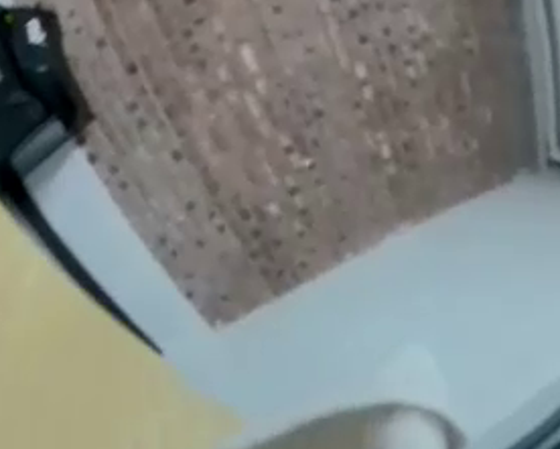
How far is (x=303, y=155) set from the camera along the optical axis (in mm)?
1437

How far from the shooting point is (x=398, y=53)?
135.5 cm

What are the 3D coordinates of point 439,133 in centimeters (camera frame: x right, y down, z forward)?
(77.1, -51.8, 148.1)

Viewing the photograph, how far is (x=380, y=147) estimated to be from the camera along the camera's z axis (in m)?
1.47

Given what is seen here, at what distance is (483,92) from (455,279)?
1.10 metres

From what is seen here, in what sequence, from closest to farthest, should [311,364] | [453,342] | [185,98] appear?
[453,342] → [311,364] → [185,98]

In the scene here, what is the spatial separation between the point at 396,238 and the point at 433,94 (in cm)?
76.9

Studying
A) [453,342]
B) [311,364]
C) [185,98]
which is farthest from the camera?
[185,98]

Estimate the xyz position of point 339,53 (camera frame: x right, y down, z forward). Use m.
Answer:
(0.207, -0.747, 1.334)

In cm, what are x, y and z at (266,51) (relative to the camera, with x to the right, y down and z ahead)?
(-8.9, -69.8, 130.1)

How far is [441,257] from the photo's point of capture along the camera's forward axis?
125.9 cm

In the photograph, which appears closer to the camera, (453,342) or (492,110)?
(453,342)

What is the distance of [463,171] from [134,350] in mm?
1755

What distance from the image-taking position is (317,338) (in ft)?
3.90

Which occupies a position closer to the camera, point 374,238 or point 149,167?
point 149,167

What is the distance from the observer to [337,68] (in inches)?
53.23

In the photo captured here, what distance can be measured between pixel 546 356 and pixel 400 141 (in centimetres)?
119.5

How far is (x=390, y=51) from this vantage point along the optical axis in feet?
4.43

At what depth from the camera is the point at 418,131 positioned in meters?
1.47

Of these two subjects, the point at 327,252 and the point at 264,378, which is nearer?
the point at 264,378

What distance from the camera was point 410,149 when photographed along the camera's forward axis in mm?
1491

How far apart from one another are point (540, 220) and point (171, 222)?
171.7 centimetres

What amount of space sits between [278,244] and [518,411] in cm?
123.7
